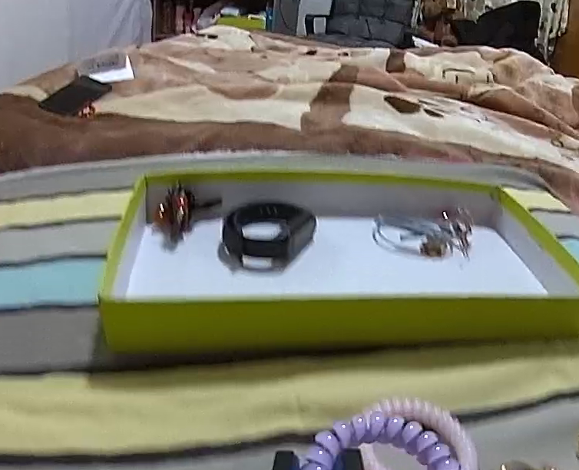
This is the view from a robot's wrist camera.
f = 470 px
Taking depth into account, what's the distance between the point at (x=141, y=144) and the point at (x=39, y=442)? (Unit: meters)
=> 0.532 meters
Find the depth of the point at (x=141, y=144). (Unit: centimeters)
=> 64.1 centimeters
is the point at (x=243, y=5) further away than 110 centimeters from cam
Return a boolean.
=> True
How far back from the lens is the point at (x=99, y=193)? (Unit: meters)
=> 0.372 meters
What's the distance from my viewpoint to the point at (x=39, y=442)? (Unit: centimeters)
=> 16.5 centimeters
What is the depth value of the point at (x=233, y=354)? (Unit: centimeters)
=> 21.9 centimeters
